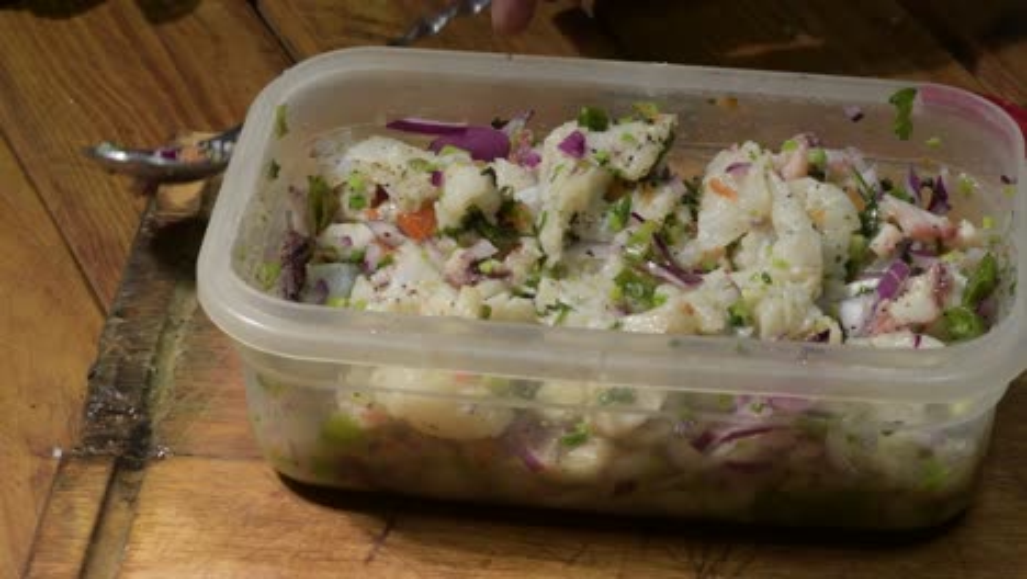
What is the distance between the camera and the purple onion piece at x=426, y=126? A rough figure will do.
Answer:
Around 555 mm.
